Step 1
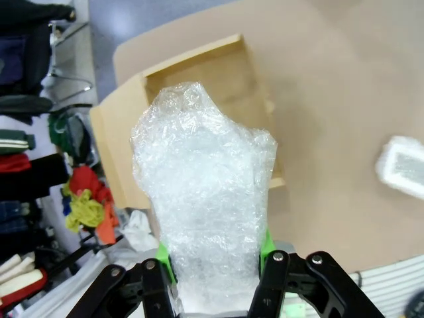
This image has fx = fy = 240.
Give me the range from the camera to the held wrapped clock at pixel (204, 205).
Around 4.2 inches.
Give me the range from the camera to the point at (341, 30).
Around 14.0 inches.
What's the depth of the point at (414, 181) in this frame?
Around 12.3 inches.
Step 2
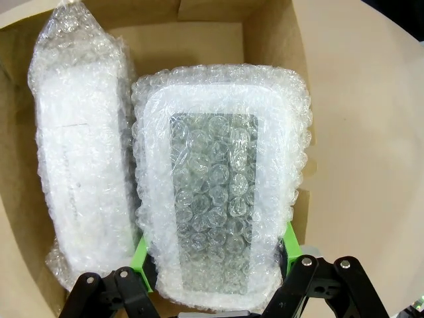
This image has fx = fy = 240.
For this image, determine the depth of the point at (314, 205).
Around 9.8 inches.
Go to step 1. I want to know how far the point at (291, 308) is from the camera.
Around 24.0 inches.
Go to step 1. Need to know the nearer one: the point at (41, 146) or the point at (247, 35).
The point at (247, 35).
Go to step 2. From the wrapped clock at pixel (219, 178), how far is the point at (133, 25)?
Around 6.1 inches.
